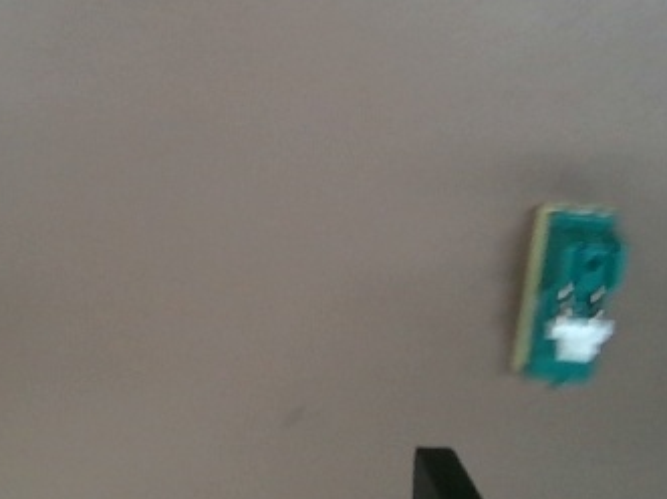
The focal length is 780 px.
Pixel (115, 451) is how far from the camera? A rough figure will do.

Maybe 23 in.

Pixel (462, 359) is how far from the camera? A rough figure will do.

Maybe 24 in.

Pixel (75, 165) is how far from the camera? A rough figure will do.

Maybe 21 in.

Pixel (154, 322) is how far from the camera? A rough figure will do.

Maybe 22 in.

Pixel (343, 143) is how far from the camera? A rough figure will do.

Maybe 22 in.

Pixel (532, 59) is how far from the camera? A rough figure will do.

Maybe 22 in.

